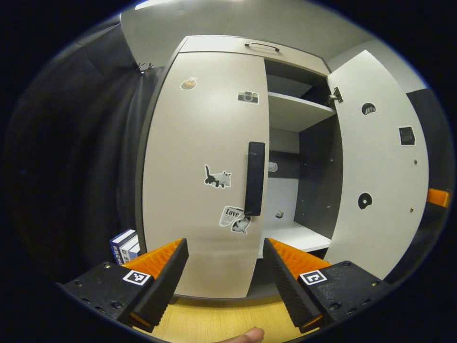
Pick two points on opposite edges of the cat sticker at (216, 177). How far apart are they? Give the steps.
Actual span ≈ 4.7 cm
Opposite edges: (205, 174), (230, 182)
Span in pixels = √((230 - 205)² + (182 - 174)²) = 26 px
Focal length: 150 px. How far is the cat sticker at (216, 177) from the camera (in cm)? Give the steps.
Distance from the camera = focal length × actual span / span in pixels = 150 × 4.7 / 26 = 27.1 cm
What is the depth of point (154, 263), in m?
0.088
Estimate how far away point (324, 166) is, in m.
0.412
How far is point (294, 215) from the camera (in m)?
0.574
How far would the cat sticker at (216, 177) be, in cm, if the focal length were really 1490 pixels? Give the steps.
Distance from the camera = focal length × actual span / span in pixels = 1490 × 4.7 / 26 = 269.3 cm
